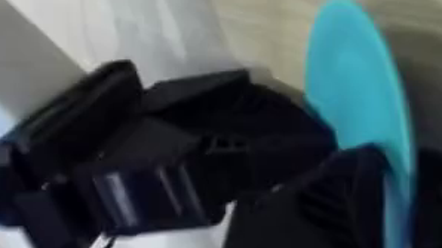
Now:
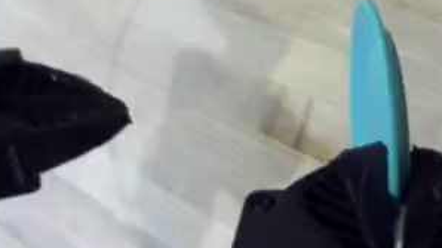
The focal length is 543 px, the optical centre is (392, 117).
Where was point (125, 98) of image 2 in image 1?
hidden
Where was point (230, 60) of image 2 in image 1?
[247, 64]
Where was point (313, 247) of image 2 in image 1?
on the gripper
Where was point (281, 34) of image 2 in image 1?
[308, 9]
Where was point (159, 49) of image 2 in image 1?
[159, 58]
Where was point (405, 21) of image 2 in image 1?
out of view
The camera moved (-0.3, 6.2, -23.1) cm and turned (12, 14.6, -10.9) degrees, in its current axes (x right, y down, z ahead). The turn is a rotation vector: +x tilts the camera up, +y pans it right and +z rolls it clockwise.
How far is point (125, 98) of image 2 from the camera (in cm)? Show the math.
Match in image 1: hidden, so can't triangulate
Depth: about 55.4 cm
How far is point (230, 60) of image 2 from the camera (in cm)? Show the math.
Match in image 1: (247, 64)
Lens distortion: small
Corrected for the turn = (247, 64) rotated by (-12, -14.6, 10.9) degrees = (89, 135)
Shift in x = 89 - 230 = -141 px
Pixels from centre = 89 - 392 = -303 px
Depth = (focal length * move right - pixels from centre * move ahead) / shift = (543 * (-0.3) - (-303) * (-23.1)) / (-141) = (-162.9 - 6999.3) / (-141) = -7162.2 / (-141) = 50.8 cm
